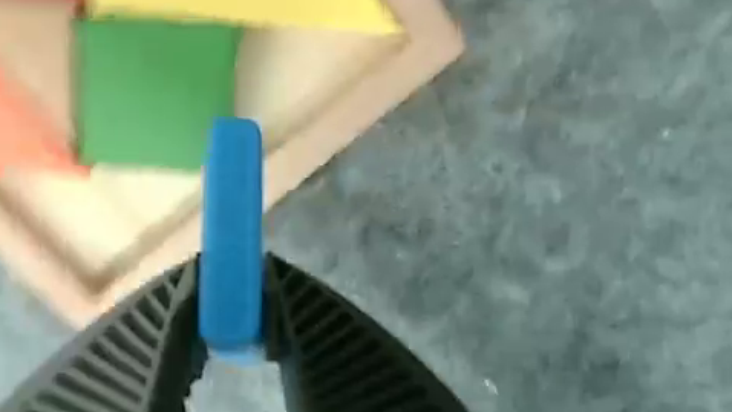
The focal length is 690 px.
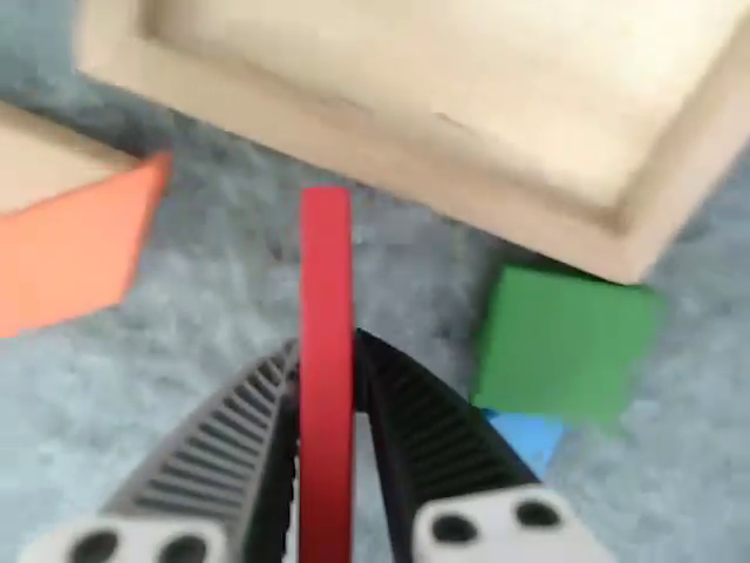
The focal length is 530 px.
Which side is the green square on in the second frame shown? right
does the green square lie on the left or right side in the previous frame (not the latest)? left
